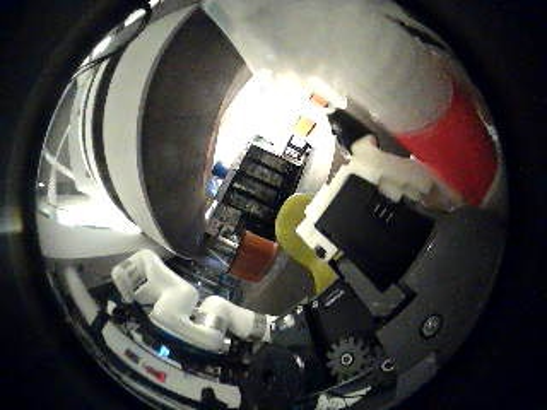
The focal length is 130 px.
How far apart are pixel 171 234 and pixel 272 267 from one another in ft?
8.214

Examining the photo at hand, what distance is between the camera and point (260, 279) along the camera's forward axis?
295.8 centimetres

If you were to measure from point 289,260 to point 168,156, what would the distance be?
8.666 ft

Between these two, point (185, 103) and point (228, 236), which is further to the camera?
point (228, 236)

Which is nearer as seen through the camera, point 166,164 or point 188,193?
point 166,164

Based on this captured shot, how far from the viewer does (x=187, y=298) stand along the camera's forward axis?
0.256 metres

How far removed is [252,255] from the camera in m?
2.779

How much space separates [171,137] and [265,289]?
10.553 ft

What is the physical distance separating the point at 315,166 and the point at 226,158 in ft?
8.568

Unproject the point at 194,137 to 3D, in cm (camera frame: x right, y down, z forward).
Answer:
(-137.1, -113.2, 188.7)

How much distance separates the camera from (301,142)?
4.170 meters

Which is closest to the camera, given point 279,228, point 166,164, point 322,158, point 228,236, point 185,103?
point 279,228

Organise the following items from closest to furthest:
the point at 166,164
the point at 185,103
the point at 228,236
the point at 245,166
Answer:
1. the point at 185,103
2. the point at 166,164
3. the point at 245,166
4. the point at 228,236

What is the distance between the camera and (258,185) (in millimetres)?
3679

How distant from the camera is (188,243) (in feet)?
11.999

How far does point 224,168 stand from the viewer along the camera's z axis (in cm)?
370.7

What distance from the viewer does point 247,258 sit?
2790 millimetres

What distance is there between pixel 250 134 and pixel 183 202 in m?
2.703

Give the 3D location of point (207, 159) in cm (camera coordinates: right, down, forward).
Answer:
(-151.8, -99.8, 274.1)

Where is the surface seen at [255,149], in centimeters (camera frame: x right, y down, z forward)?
(-50.0, -152.5, 354.9)

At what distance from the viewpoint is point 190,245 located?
12.541ft

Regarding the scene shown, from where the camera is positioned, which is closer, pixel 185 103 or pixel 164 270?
pixel 164 270

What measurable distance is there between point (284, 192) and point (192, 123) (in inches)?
109.61
